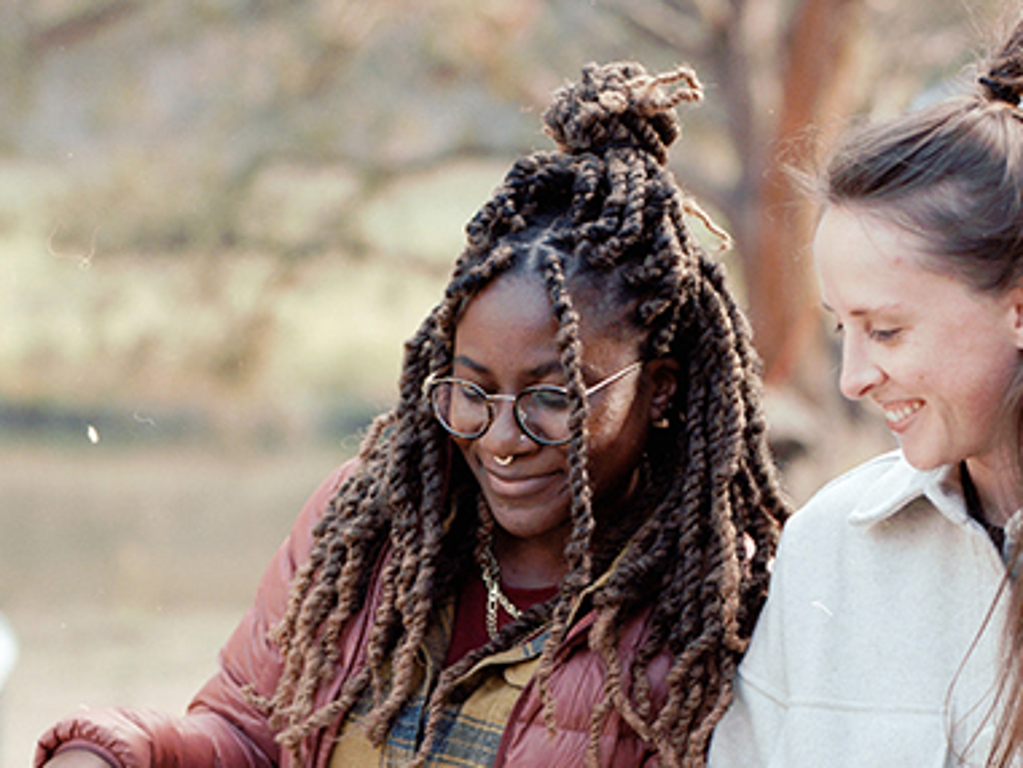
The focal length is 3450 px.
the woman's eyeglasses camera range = 2.62 meters
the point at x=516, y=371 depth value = 2.62 meters
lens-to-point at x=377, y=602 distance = 2.82 meters
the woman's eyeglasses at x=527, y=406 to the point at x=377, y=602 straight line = 0.27 meters
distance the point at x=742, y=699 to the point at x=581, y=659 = 0.13 meters
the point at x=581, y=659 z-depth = 2.71 meters
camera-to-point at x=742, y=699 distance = 2.68 meters
